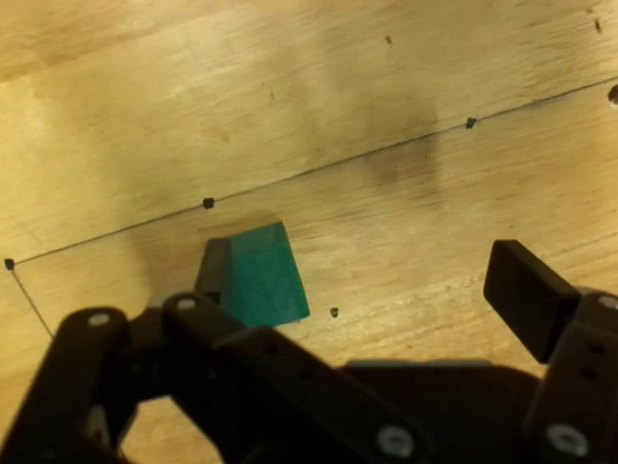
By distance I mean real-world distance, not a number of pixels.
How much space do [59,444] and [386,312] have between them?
183 mm

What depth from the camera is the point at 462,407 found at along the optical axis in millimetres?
88

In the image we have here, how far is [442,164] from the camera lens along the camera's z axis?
8.54 inches

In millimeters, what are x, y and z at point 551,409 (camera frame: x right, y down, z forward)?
(38, 28, 77)

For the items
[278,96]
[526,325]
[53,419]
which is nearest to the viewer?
[53,419]

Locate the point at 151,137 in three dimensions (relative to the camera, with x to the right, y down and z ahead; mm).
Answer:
(-67, -40, 198)

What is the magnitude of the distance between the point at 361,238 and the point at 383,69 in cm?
7.5

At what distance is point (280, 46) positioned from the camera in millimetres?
194

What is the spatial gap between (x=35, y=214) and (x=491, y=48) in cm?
20.9

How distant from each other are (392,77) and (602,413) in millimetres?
156

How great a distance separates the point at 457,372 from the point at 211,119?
146 mm

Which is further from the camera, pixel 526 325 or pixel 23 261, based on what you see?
pixel 23 261

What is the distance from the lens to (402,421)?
7.3cm

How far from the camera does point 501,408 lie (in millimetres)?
88

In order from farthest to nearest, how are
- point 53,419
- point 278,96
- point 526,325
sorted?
1. point 278,96
2. point 526,325
3. point 53,419

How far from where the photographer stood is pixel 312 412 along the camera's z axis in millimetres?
74

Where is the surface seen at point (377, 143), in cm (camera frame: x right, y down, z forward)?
(3.0, -3.9, 21.0)

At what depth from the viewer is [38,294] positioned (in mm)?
214

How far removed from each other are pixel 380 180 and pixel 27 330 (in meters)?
0.182

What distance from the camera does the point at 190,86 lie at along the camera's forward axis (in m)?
0.194

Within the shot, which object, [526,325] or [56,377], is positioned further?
[526,325]

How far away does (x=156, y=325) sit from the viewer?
4.34 inches
